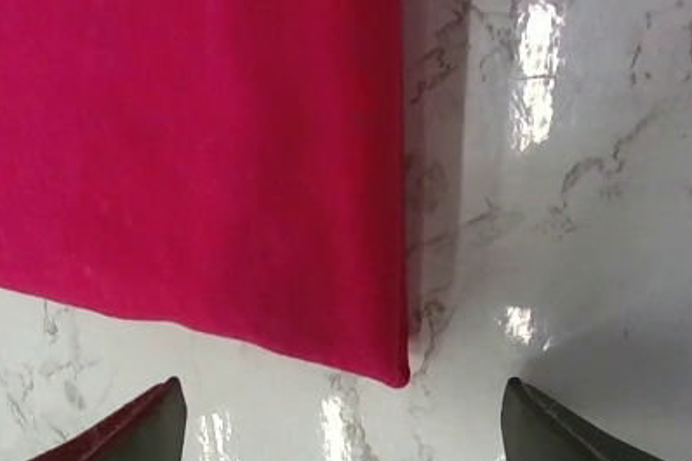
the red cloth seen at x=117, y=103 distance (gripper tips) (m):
0.09
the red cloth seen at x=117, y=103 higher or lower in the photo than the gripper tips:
higher
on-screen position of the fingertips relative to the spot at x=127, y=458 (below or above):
above
